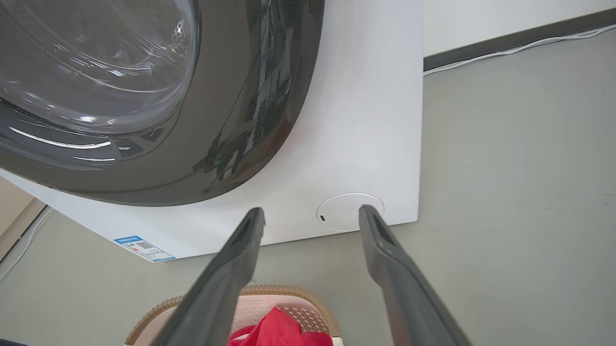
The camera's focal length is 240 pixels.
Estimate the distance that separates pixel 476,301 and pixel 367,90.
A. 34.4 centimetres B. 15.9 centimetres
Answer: A.
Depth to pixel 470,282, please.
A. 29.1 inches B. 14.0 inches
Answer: B.
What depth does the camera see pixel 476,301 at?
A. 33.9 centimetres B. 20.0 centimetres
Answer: A.
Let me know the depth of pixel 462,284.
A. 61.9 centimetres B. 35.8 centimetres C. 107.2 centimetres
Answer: B.
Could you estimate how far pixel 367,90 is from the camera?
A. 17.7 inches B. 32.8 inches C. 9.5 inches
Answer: C.
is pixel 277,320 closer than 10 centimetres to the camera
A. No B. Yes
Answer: A.
